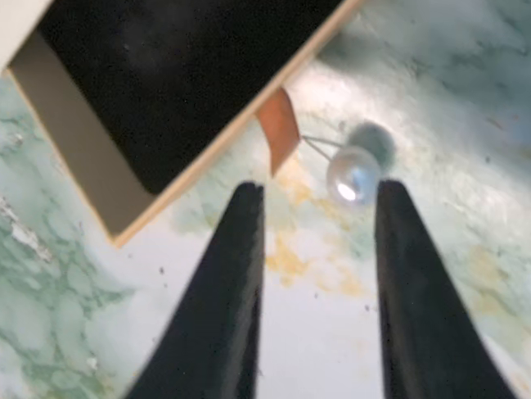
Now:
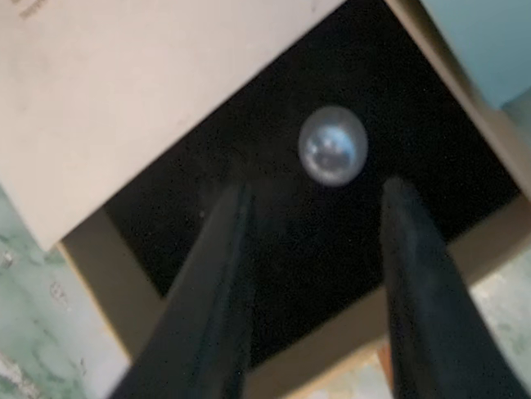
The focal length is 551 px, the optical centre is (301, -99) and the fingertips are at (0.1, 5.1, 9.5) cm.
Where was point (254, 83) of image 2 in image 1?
out of view
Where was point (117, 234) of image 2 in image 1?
[62, 68]
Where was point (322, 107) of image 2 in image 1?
out of view
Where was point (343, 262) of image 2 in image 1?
[235, 68]
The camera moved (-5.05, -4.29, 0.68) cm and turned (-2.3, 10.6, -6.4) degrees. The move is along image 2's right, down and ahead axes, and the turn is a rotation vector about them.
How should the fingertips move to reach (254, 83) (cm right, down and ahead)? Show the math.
Same point in image 1: out of view, so can't triangulate
Depth by eye ≈ 11.3 cm
Right of the camera ≈ -1.0 cm
Down from the camera ≈ 3.5 cm
Offset = (right, down, depth) - fingertips = (-1.0, 3.5, 11.3) - (0.1, 5.1, 9.5) = (-1.1, -1.6, 1.8) cm
Would the fingertips close on that exact spot? no
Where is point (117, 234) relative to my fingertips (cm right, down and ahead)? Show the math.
Same point in image 1: (62, 68)
Lens distortion: small
Without the rotation = (62, 68) rotated by (2.3, -10.6, 6.4) degrees = (-86, 25)
Disparity in y = 25 - 234 = -209 px
Pixels from centre = 25 - (-99) = 124 px
Depth = (focal length · move down - pixels from centre · move ahead) / disparity = (551 · (-4.29) - 124 · 0.68) / (-209) = (-2363.79 - 84.32) / (-209) = -2448.11 / (-209) = 11.7 cm
Right of the camera ≈ -4.0 cm
Down from the camera ≈ 6.6 cm
Offset = (right, down, depth) - fingertips = (-4.0, 6.6, 11.7) - (0.1, 5.1, 9.5) = (-4.1, 1.5, 2.2) cm
Would the fingertips close on that exact spot? no
